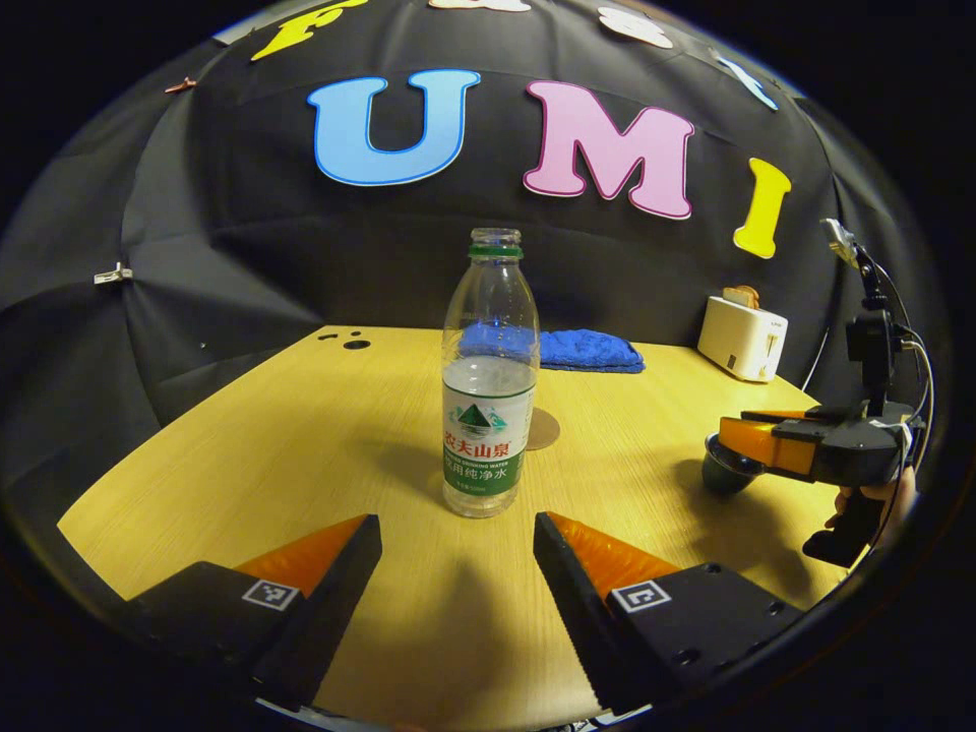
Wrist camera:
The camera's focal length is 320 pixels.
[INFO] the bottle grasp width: 6cm
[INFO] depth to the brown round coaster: 36cm
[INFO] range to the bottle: 17cm
